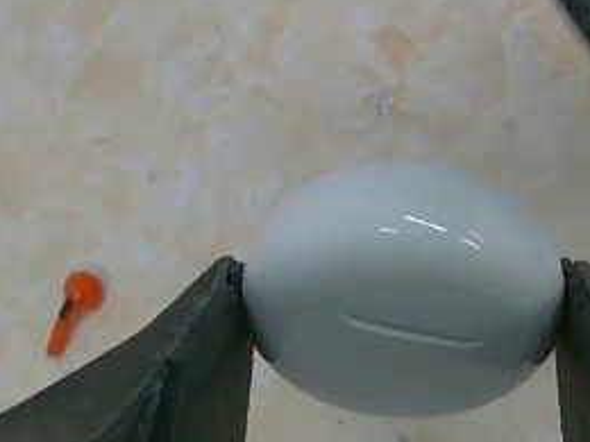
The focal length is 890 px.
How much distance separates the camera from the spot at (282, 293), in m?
It's about 0.125 m away.
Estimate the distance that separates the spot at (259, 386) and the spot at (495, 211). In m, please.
roughly 0.210 m
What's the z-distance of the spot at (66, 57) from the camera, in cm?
39.3 cm.
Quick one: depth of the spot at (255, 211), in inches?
It's about 13.5 in away.
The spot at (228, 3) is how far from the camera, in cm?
That's 37.9 cm.
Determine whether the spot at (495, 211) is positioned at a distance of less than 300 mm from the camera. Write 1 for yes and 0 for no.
1
